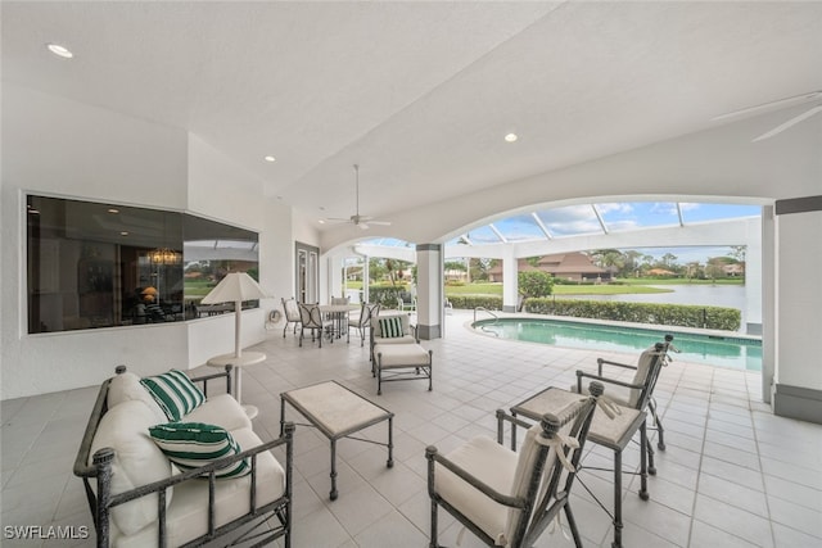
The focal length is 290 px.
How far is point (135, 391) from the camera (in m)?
1.664
